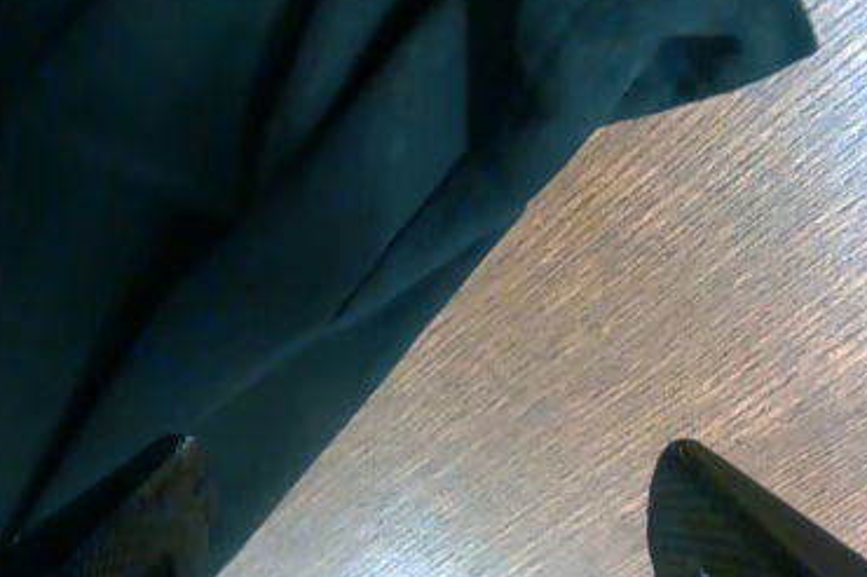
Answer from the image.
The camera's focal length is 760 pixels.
1. Tell me the along-axis distance from the gripper's tips to the dark fabric seen at [165, 48]. Give it in centimeters. Round it. Digits only.
11
2. What lateral offset do the fingertips have to make up to be aligned with the dark fabric seen at [165, 48] in centimeters? Round it. Digits only. Positive means right.
-6
